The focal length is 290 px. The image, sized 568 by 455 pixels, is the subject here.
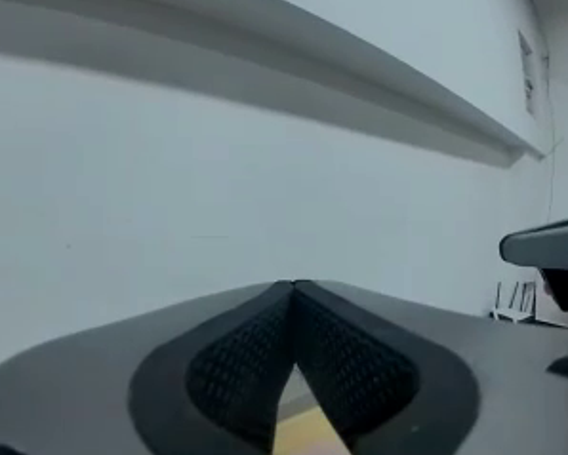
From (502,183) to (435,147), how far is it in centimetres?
91.3

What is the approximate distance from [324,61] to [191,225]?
482mm

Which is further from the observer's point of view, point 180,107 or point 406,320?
point 180,107

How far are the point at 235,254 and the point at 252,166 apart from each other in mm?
183

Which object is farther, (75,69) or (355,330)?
(75,69)

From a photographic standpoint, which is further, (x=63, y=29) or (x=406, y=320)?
(x=63, y=29)

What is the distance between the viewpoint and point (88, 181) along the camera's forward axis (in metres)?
0.42

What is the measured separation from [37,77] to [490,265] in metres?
2.06

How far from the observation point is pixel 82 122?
1.278 ft

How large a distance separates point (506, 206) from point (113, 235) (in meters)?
2.02

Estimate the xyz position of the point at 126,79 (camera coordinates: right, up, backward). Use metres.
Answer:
(-0.272, 0.235, -0.404)

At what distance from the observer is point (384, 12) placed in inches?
19.18

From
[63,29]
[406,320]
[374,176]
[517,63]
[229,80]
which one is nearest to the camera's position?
[406,320]

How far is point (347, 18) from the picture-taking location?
435mm

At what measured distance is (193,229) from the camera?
0.54 meters

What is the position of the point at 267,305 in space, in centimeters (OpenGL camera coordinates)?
(-0.6, -2.8, -10.4)

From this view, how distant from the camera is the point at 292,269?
687 millimetres

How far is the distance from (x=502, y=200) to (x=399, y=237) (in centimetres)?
113.2

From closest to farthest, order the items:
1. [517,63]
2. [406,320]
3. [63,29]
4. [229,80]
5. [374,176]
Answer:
[406,320], [63,29], [229,80], [374,176], [517,63]

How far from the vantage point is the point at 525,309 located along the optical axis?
173.6 centimetres

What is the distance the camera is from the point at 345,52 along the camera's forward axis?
53.4 centimetres

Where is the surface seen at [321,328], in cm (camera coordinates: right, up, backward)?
(1.3, -3.6, -10.3)

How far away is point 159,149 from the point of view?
46.8cm
